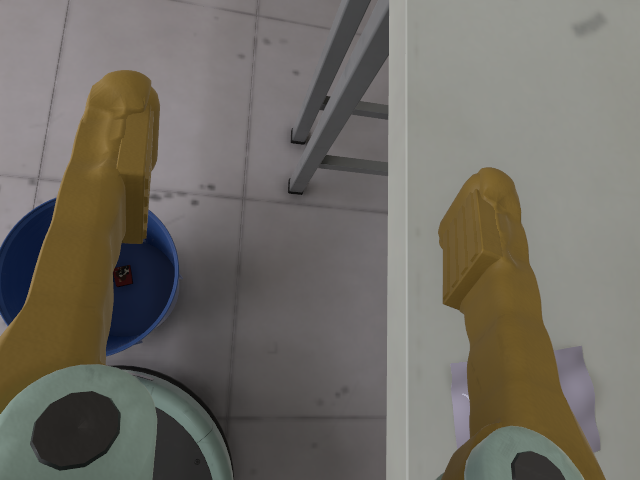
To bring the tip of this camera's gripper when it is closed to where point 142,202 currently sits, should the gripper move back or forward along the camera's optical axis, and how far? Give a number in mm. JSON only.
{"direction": "back", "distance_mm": 37}

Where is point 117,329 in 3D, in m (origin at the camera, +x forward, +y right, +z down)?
(0.855, -0.395, 0.175)

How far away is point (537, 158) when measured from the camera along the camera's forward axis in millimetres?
236

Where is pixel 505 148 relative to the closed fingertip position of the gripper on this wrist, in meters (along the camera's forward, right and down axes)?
(0.099, 0.100, -0.026)

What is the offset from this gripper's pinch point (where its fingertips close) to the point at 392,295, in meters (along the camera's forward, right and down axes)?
(0.088, 0.038, 0.051)

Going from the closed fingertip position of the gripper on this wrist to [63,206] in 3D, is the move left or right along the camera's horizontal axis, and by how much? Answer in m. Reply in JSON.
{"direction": "left", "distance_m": 0.046}

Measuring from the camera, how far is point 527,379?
8.2 centimetres

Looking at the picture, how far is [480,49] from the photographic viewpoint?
241mm

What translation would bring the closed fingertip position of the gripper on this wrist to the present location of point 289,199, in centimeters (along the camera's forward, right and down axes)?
(85.2, -6.7, -6.8)

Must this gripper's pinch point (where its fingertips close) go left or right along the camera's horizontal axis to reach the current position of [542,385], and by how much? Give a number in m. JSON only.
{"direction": "right", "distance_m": 0.043}

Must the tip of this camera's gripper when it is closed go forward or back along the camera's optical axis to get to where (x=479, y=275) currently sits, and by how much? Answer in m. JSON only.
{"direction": "back", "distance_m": 0.023}

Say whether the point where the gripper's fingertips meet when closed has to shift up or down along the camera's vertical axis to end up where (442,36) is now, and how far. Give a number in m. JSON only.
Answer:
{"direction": "up", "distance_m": 0.087}

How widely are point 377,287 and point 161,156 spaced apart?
0.554 meters

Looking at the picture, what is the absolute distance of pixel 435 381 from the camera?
201 millimetres

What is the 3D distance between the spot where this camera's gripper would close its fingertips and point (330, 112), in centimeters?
50.8

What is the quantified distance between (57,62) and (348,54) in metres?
0.653

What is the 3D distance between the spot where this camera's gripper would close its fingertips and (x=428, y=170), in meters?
0.104

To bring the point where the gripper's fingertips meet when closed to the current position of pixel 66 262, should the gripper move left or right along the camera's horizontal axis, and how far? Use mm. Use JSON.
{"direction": "left", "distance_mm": 40}

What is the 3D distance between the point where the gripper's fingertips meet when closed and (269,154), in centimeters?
88.5

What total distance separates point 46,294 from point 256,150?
952 millimetres
